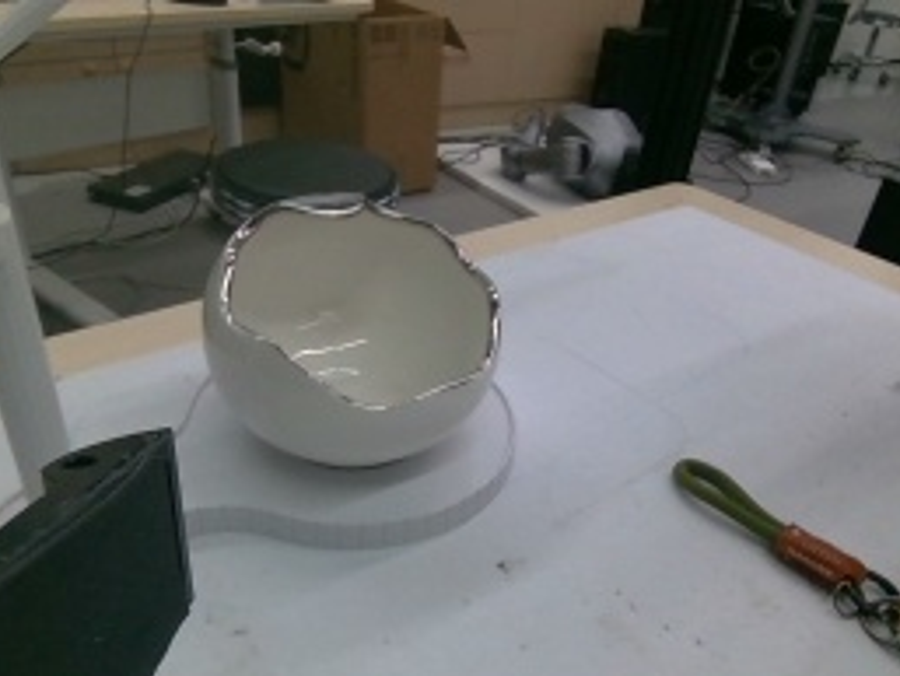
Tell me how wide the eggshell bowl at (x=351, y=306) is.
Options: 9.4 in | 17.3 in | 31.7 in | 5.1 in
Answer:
5.1 in
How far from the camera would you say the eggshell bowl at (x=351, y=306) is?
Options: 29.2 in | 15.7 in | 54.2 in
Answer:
15.7 in
